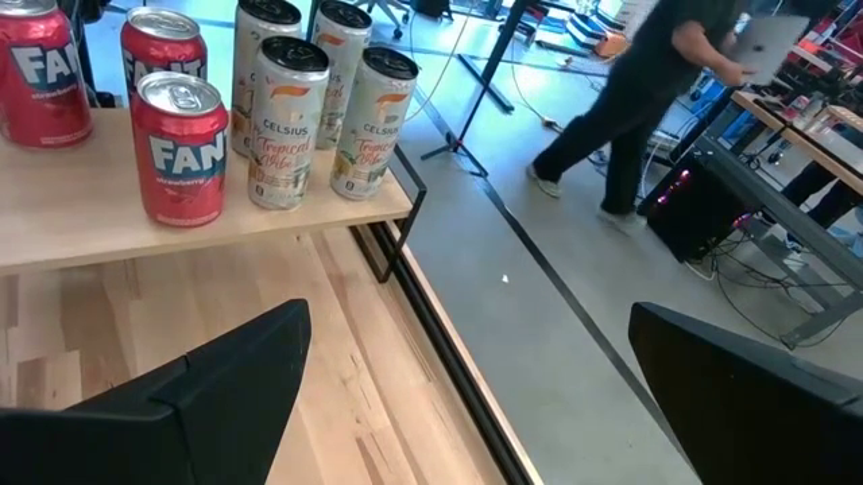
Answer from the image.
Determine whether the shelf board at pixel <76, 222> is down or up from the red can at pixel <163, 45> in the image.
Down.
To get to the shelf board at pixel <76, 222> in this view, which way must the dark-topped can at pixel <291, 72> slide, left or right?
Left.
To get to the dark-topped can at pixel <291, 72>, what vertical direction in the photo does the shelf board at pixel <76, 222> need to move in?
Up.
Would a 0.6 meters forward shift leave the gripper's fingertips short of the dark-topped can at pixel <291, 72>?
No.
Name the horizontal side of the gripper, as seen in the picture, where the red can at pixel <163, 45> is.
Left.
